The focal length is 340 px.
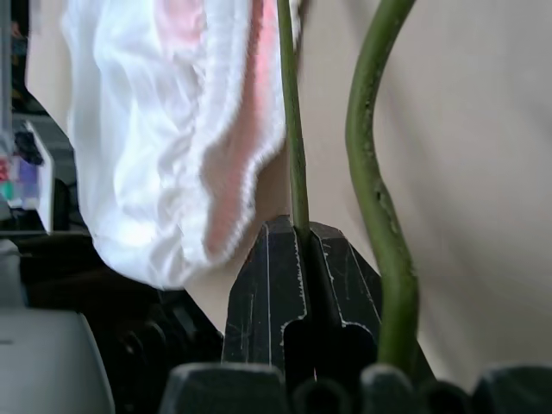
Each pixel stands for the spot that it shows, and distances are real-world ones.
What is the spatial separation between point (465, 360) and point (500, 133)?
7.1 centimetres

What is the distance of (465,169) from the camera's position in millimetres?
105

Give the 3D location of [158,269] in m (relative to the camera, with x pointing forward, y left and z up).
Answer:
(0.199, 0.066, -0.039)

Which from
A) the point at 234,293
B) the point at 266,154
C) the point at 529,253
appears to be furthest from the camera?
the point at 266,154

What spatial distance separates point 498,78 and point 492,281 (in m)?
0.059

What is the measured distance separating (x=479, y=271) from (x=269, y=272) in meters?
0.075

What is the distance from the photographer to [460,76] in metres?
0.105

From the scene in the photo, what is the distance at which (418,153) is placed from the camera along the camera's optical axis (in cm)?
11.5

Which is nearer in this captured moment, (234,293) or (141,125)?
(234,293)

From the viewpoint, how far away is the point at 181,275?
19.6 centimetres

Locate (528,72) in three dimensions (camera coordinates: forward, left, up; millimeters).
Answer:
(93, -70, 35)

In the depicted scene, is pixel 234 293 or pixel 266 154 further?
pixel 266 154

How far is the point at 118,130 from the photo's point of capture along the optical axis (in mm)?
283

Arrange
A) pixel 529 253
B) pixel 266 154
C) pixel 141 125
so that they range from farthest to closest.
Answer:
1. pixel 141 125
2. pixel 266 154
3. pixel 529 253

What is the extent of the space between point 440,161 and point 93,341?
1.119 feet

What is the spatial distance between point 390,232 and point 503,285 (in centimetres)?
6.7

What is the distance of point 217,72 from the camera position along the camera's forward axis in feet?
0.542

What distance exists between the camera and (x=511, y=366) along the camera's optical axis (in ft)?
0.158

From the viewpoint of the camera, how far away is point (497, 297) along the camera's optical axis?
0.101 m

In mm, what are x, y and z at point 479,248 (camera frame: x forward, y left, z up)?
(104, -63, -14)

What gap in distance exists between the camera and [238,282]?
6.5cm
